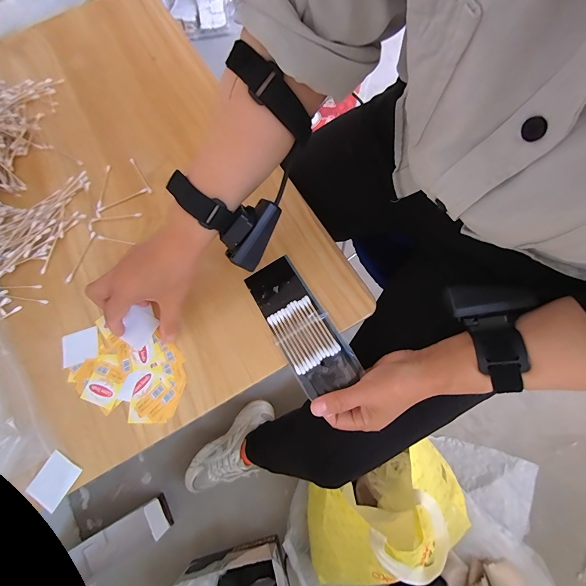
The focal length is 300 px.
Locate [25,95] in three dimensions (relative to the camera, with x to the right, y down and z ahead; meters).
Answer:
(-0.440, -0.324, 0.497)

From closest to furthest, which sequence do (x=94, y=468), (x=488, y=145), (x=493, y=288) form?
1. (x=488, y=145)
2. (x=493, y=288)
3. (x=94, y=468)

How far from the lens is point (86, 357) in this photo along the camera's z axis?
13.69 inches

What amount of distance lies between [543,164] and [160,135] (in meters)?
0.476

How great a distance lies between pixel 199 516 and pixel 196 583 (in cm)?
15.3

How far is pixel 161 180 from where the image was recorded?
419 mm

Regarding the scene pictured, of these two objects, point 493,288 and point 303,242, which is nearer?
point 493,288

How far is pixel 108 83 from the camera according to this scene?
507 mm

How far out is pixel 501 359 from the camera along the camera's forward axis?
25.2cm

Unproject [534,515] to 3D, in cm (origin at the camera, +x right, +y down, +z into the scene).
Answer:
(56.2, 51.8, 70.3)

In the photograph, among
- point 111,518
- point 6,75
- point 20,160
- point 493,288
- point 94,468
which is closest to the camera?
point 493,288

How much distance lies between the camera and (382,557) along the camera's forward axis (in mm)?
421

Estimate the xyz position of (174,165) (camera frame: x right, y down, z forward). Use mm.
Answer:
(-169, -181, 429)

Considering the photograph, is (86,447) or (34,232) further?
(34,232)

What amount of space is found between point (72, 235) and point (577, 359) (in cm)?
55.8

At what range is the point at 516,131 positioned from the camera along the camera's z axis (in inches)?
6.79

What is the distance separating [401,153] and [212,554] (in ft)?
3.098

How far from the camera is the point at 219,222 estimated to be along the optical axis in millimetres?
280

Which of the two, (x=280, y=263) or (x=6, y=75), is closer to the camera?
(x=280, y=263)

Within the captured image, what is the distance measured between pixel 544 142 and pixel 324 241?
23.0cm

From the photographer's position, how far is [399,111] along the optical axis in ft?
1.060

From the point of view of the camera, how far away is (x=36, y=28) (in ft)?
1.810

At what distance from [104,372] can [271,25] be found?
358 millimetres
